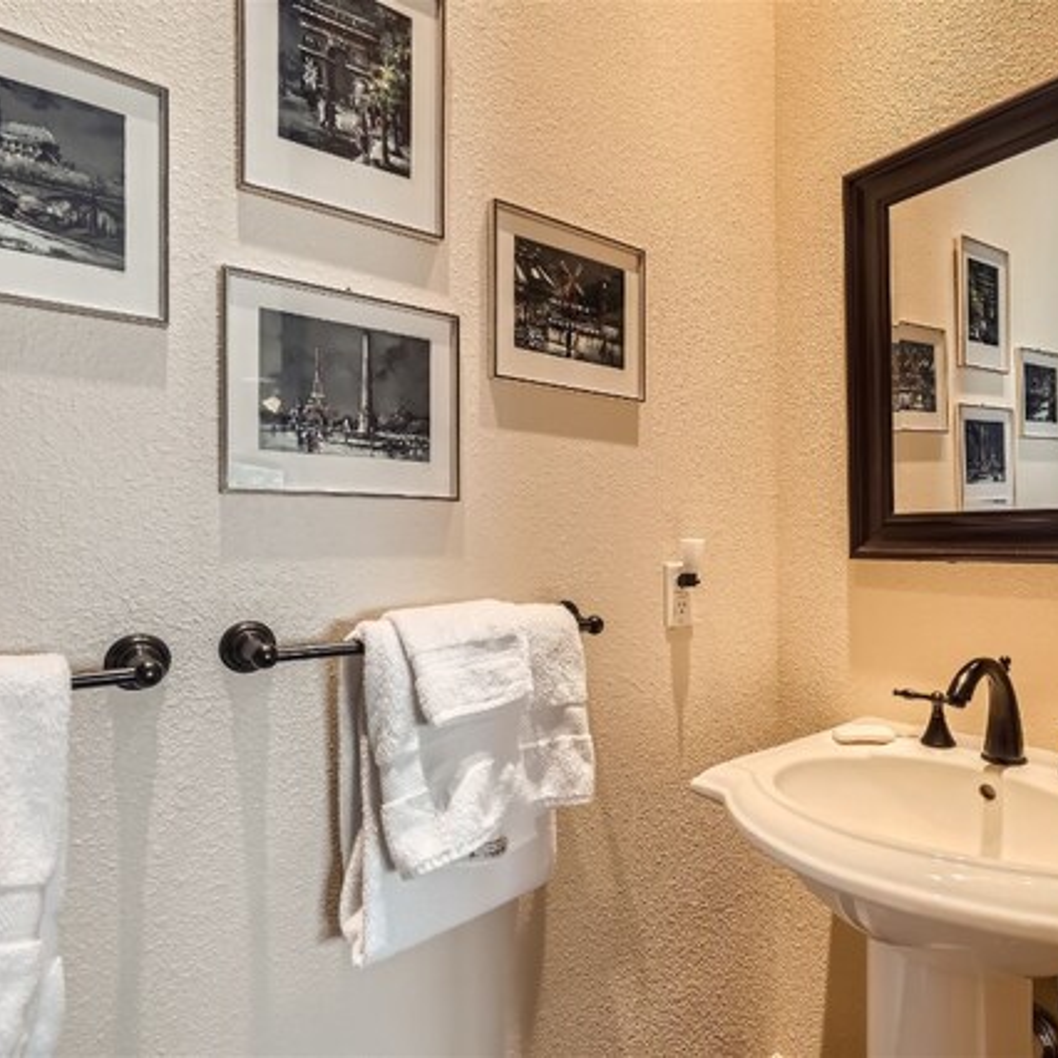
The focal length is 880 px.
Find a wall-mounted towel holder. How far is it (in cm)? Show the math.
Position in the image: (266, 654)
Endpoints: (217, 649), (599, 619)
Span in the image = √((599 - 217)² + (649 - 619)²) = 383 px
Real span ≈ 47.0 cm
Distance from the camera = focal length × real span / span in the image = 880 × 47.0 / 383 = 108.0 cm
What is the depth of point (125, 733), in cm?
103.7
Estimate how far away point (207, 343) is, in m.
1.08
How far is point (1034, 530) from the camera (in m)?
1.38
